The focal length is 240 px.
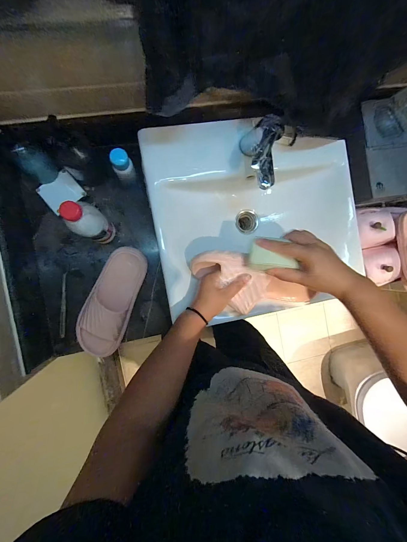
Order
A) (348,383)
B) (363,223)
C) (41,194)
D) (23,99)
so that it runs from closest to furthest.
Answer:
1. (23,99)
2. (41,194)
3. (363,223)
4. (348,383)

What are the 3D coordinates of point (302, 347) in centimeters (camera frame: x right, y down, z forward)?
(57.8, 44.7, 138.3)

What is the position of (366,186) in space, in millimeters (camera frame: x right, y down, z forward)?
(387, -199, 564)

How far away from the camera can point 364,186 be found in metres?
0.568

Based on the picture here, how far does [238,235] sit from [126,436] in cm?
46.9

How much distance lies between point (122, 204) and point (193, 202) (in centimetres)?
18.7

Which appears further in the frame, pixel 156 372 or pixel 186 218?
pixel 186 218

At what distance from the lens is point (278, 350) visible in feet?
4.296

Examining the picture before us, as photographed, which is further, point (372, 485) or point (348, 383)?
point (348, 383)

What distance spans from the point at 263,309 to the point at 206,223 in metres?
0.246

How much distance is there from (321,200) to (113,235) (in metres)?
0.526

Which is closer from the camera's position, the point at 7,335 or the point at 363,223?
the point at 7,335

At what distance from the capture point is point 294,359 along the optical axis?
1.379 metres

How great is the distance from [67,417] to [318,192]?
2.915 ft

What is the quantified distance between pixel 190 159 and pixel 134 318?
40.1cm

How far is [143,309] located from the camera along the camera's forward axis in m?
0.615

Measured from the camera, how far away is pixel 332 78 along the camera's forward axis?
0.481 metres

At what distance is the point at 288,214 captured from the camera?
622mm

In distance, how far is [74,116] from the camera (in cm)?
46.9

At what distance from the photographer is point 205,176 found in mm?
532

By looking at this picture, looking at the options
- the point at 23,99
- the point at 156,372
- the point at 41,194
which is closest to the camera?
the point at 156,372

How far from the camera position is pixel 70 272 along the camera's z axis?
1.937 ft

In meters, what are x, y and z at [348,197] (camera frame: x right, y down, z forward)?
(0.337, -0.172, 0.555)
